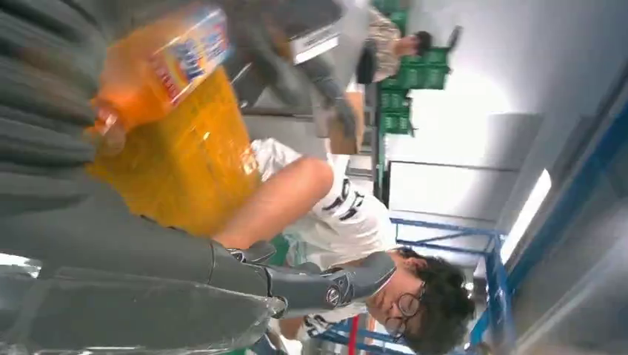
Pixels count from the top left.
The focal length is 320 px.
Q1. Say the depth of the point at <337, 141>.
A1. around 140.8 centimeters

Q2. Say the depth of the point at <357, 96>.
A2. around 152.4 centimeters

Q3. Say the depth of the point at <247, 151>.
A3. around 67.0 centimeters

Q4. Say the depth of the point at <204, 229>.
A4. around 55.2 centimeters

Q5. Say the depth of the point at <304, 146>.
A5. around 135.8 centimeters

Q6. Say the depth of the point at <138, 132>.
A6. around 40.3 centimeters

